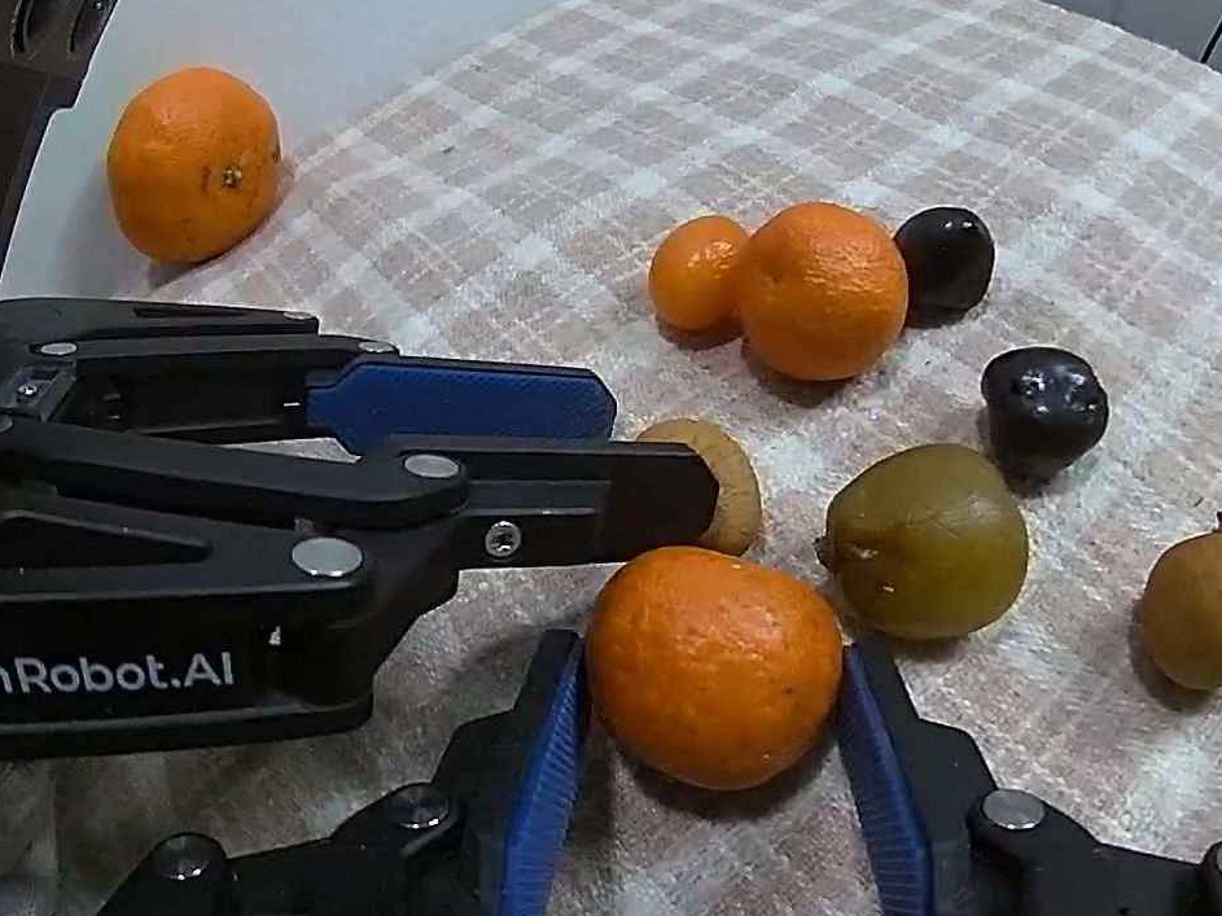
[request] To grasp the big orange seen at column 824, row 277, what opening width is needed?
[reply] Somewhere near 3.5 cm.
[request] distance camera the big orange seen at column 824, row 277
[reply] Depth: 15.2 cm.
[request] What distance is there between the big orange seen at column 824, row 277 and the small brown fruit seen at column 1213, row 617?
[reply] I get 9.5 cm.
